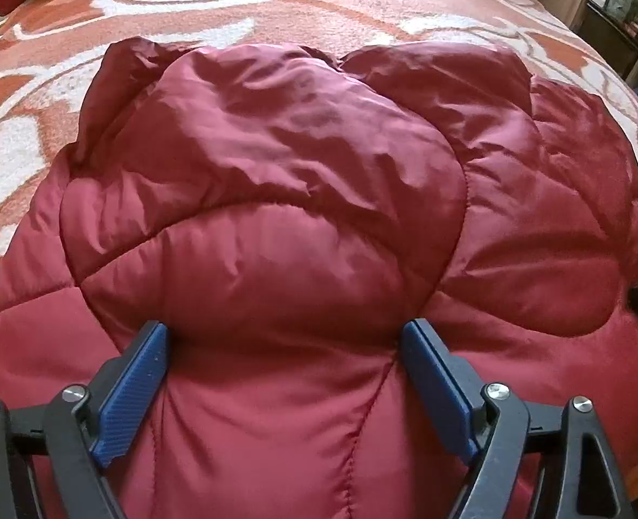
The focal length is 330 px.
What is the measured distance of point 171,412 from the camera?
0.095 meters

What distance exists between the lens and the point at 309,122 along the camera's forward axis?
12.8cm

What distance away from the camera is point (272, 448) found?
90mm

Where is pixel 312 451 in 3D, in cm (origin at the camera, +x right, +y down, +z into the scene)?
(-0.1, 6.0, 9.1)

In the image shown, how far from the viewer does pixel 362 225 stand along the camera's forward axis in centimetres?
11.4

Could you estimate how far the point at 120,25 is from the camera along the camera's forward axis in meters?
0.342

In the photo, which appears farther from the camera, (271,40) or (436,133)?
(271,40)

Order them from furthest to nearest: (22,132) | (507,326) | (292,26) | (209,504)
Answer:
1. (292,26)
2. (22,132)
3. (507,326)
4. (209,504)

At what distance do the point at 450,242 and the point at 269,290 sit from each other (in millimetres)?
66

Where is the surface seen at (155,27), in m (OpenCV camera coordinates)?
(-0.220, -0.320, 0.336)

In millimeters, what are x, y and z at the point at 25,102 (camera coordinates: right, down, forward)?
(-365, -192, 257)

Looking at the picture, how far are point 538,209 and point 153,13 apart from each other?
54.6cm

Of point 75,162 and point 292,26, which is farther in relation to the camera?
point 292,26

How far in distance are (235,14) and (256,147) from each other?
389mm

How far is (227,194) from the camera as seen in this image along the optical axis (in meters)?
0.113

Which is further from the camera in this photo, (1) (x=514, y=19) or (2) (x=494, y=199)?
(1) (x=514, y=19)

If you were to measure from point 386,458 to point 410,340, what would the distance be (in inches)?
1.57

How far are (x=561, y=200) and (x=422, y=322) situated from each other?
8.4 centimetres

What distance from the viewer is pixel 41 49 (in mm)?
312

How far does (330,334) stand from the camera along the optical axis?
0.108 m

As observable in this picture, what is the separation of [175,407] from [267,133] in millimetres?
108

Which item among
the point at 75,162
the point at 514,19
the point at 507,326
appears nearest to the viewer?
the point at 507,326

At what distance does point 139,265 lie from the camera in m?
0.107
